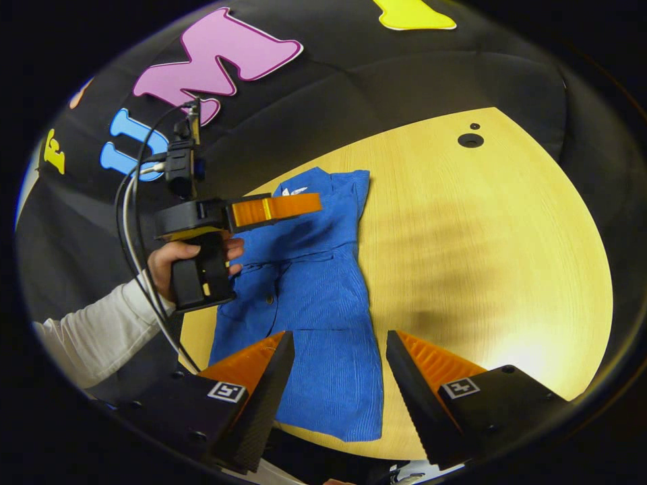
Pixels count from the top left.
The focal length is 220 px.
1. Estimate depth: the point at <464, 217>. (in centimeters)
26.2
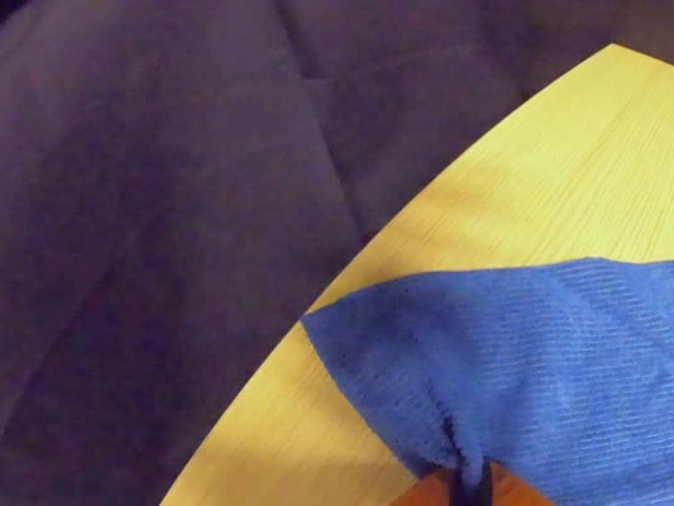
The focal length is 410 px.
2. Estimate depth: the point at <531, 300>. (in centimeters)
17.0
